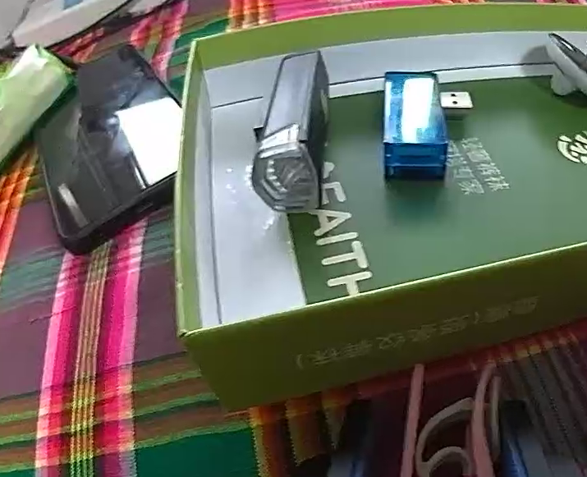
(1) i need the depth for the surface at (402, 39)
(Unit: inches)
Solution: It's roughly 8.2 in from the lens.
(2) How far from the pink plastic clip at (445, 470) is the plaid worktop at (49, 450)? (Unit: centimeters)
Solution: It's about 11.9 cm.
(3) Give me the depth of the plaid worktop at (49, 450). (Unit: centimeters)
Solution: 13.7 cm or so.
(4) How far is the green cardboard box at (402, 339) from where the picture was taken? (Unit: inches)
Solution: Estimated at 4.4 in.
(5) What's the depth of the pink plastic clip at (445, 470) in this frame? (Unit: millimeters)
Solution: About 111 mm.
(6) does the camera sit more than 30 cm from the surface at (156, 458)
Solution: No.
